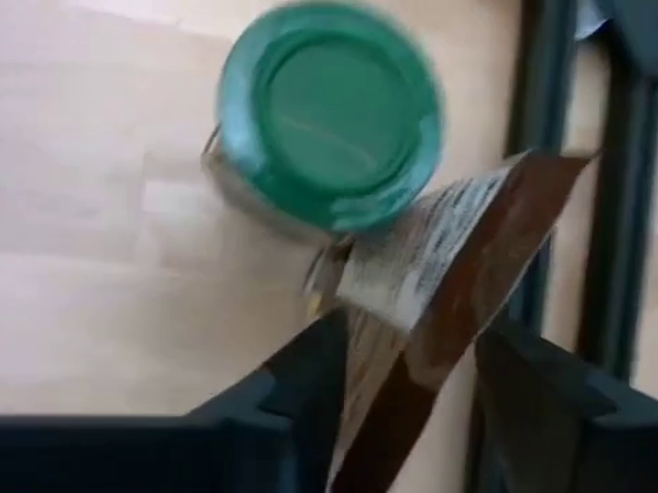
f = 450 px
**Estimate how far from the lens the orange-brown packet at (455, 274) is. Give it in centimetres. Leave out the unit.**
8.9

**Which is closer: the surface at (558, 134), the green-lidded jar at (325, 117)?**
green-lidded jar at (325, 117)

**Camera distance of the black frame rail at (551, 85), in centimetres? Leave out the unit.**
19.4

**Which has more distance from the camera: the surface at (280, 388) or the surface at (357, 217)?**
surface at (357, 217)

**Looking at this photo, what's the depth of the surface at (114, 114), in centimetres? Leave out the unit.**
17.7

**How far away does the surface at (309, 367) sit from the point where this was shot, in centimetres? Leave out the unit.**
7.3

